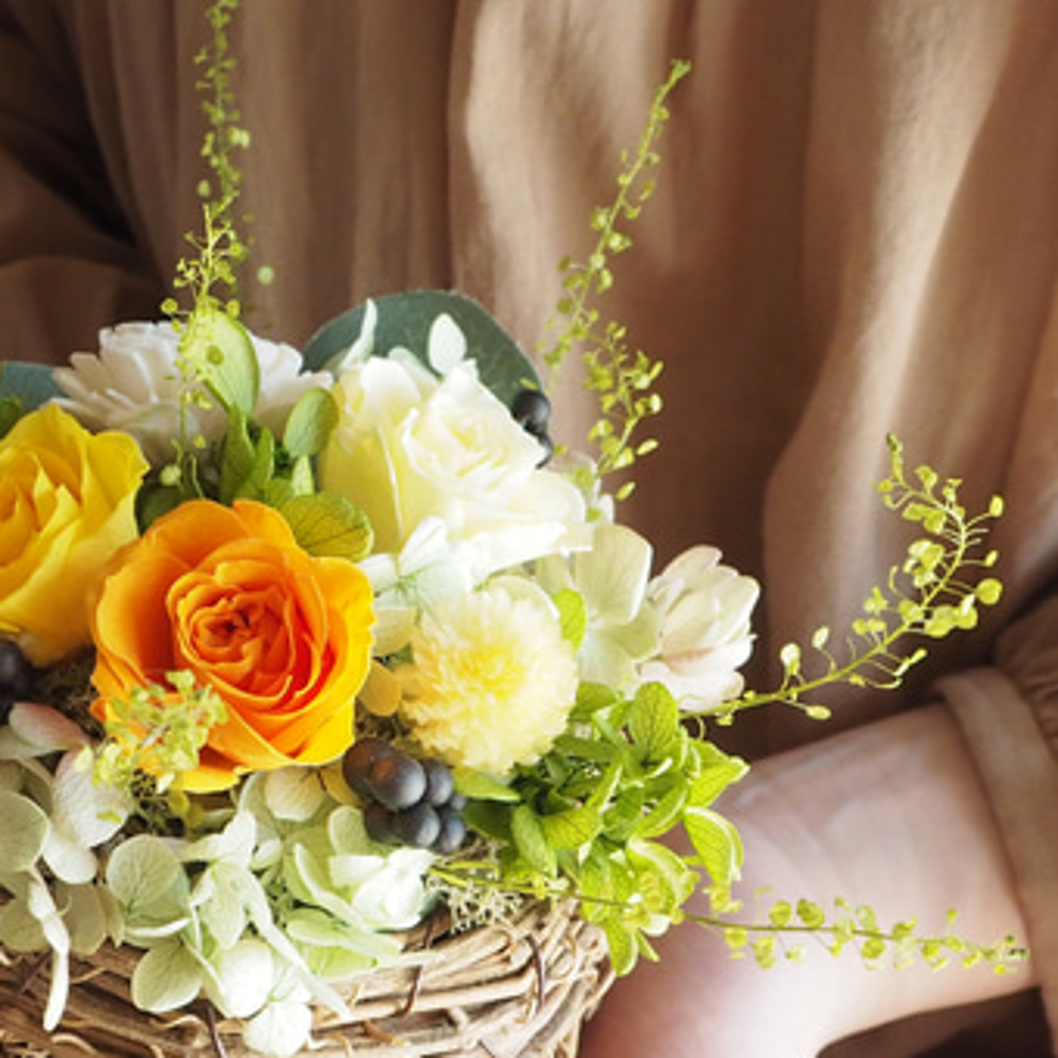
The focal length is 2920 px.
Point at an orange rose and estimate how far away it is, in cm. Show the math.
Position in the image: (238, 633)
Edges: (132, 546), (350, 729)
Apparent size = sqrt((350 - 132)**2 + (729 - 546)**2) = 285 px
Actual size ~ 4.0 cm
Distance from the camera = focal length * actual size / apparent size = 2920 * 4.0 / 285 = 41.0 cm
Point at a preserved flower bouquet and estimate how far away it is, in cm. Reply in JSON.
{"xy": [259, 735], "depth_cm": 41.3}
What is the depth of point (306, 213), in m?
0.56
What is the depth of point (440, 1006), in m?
0.45
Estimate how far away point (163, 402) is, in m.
0.45
